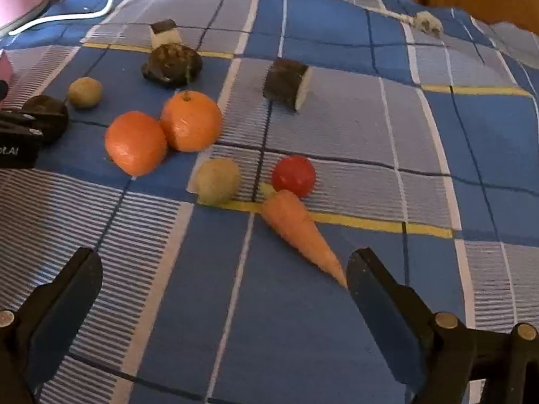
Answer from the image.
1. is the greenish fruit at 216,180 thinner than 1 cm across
No.
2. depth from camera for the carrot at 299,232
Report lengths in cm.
About 16.1 cm.
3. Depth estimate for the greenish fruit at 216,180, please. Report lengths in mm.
About 180 mm.
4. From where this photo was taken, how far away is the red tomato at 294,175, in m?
About 0.179 m.
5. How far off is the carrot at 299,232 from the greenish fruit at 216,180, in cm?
About 5.3 cm.
